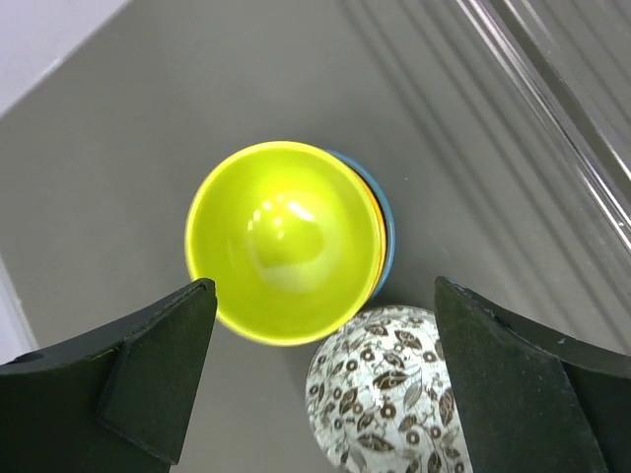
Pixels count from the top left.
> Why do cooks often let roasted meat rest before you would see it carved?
Resting lets the juices settle back into the meat, so less runs out when it is cut.
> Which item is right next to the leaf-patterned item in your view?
the lime-yellow bowl
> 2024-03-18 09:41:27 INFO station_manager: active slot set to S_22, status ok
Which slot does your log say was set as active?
S_22
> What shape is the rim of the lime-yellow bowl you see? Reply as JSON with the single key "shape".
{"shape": "round"}
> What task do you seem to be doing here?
I seem to be reaching towards some dishes, perhaps to pick up or stack them.
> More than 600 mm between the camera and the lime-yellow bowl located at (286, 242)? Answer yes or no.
no
